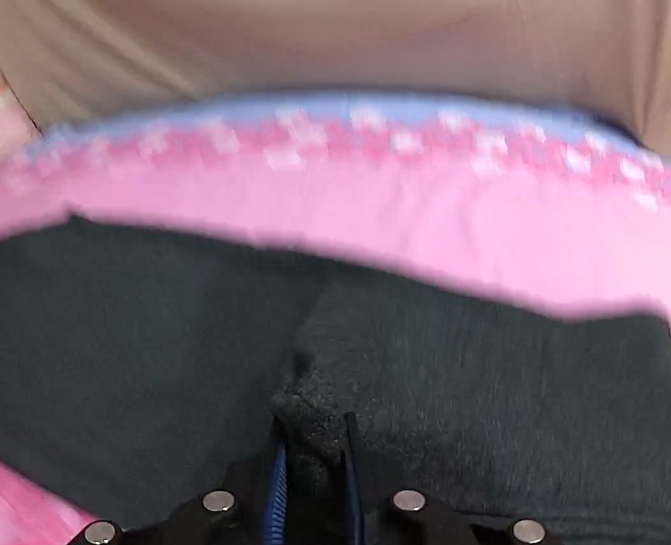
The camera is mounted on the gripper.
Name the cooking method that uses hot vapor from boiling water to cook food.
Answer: Steaming
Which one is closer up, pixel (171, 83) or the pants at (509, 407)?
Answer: The pants at (509, 407) are the nearer one.
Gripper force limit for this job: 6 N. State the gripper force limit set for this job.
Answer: 6 N
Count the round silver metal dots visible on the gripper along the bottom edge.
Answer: Four
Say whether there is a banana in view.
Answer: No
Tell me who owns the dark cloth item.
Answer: Can't tell from the photo
